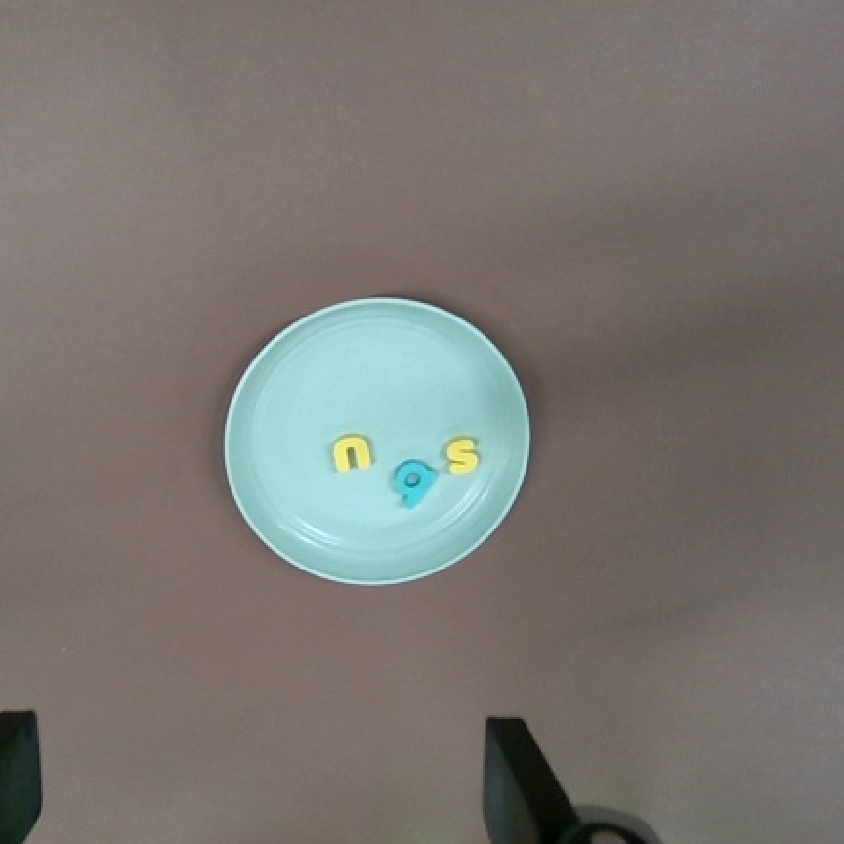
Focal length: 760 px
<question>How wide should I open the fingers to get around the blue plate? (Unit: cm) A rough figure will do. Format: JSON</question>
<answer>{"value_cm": 20}</answer>
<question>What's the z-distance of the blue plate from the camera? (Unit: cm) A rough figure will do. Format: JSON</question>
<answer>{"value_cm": 49}</answer>
